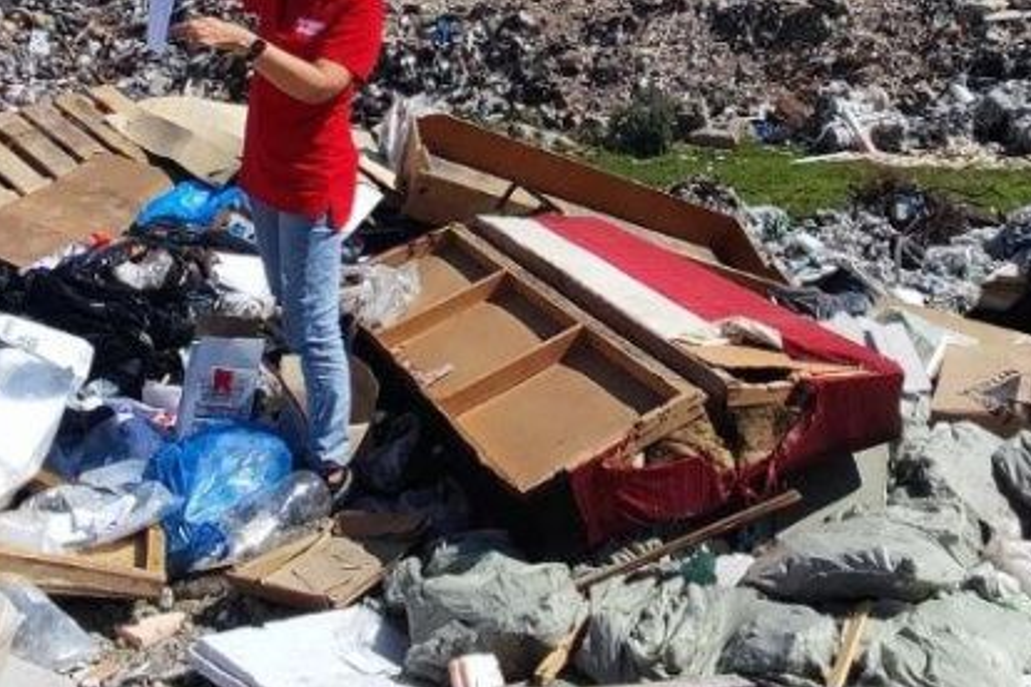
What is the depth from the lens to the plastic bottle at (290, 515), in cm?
397.7
